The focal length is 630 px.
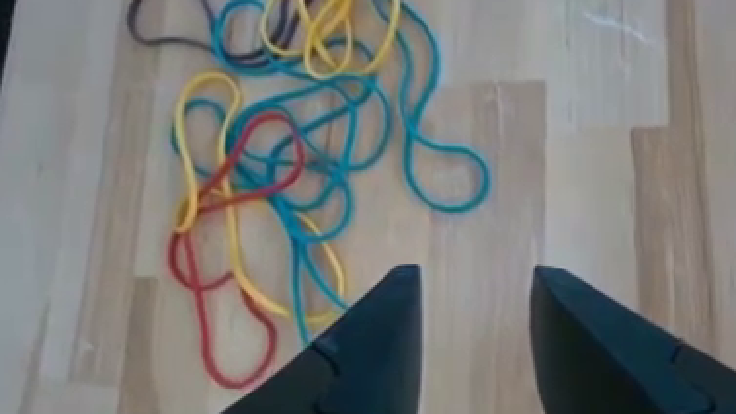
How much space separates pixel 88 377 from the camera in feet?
0.945

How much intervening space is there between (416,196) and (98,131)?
16.1 centimetres

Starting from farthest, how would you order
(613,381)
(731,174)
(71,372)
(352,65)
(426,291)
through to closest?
(71,372) > (352,65) > (426,291) > (731,174) > (613,381)

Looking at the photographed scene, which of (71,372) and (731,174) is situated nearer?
(731,174)

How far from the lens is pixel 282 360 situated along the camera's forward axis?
0.840ft

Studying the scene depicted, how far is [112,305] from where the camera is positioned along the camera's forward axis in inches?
11.41

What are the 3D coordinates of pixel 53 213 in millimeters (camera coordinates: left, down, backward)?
(146, 3, -311)

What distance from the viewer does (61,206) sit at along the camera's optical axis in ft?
1.017

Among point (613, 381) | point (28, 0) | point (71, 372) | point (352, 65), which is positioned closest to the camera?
point (613, 381)

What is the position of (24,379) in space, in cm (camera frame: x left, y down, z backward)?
(15.3, 7.7, -30.0)

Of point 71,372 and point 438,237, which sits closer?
point 438,237

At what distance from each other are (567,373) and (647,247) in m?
0.145

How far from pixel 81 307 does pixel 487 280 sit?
18.3cm

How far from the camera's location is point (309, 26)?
272 millimetres

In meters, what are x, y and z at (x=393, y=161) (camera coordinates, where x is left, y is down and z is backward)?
(-0.011, -0.018, -0.253)

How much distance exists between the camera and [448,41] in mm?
253

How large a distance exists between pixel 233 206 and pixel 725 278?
0.191 meters

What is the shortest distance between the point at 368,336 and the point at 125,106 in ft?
0.860

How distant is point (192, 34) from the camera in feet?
0.983

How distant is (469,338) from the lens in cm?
23.1

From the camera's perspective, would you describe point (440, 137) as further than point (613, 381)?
Yes

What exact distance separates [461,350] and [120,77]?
205mm

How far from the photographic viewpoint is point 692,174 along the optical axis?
0.693ft
